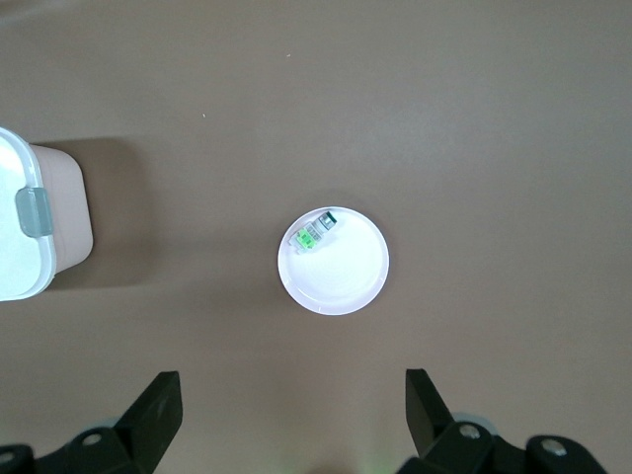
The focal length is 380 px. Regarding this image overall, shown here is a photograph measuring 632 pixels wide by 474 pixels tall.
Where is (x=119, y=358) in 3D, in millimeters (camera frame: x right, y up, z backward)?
(-367, -223, -702)

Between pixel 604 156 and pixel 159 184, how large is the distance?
73.1 centimetres

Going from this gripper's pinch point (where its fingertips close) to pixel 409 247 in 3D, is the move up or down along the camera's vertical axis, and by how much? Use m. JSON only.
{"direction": "up", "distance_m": 0.045}

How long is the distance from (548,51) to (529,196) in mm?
223

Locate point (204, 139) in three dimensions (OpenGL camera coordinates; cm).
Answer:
(-18.8, 16.4, -63.2)

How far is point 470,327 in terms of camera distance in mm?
662

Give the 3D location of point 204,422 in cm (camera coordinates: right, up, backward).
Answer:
(-21.3, -34.5, -71.4)

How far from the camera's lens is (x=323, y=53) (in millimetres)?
602

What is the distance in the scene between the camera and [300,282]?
0.659m

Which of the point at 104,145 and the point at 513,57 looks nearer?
the point at 513,57

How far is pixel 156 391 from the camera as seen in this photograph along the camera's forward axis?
131mm

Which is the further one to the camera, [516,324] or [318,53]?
[516,324]

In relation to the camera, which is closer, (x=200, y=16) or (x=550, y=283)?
(x=200, y=16)

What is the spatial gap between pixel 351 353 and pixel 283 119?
0.417 m

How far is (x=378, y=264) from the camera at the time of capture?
647 mm

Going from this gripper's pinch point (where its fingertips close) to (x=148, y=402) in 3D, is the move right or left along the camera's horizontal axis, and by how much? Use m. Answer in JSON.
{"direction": "left", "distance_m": 0.045}

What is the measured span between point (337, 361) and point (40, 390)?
0.568 metres

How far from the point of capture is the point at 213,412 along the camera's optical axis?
71.0 centimetres

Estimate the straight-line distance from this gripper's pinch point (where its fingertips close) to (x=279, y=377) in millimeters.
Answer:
566

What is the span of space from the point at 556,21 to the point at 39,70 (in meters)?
0.828

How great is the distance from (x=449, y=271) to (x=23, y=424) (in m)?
0.854

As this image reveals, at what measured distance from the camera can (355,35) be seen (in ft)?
1.954

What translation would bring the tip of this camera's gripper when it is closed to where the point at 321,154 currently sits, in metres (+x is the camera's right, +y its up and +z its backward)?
(0.016, 0.198, -0.463)

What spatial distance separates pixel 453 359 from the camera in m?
0.673

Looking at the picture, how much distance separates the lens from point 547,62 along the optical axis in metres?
0.588
